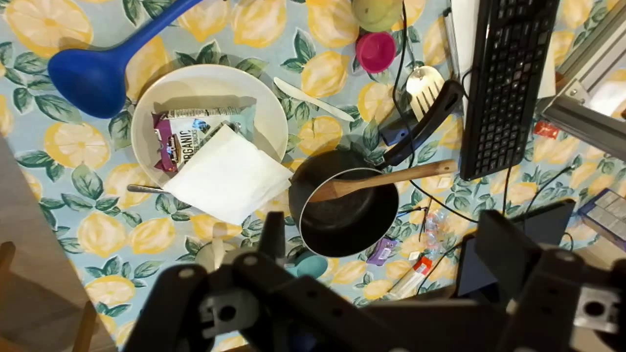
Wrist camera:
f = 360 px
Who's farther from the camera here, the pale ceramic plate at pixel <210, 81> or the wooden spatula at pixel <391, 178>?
the wooden spatula

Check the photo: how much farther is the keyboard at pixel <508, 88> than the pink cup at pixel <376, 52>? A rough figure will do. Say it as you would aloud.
ten centimetres

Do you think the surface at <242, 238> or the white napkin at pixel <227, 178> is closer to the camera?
the white napkin at pixel <227, 178>

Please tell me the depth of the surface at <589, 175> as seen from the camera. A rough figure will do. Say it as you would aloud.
ninety-one centimetres

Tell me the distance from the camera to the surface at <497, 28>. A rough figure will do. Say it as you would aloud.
fifty-seven centimetres

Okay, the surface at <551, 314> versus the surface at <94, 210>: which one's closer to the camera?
the surface at <551, 314>

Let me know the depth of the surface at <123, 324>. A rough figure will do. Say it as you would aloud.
sixty-eight centimetres

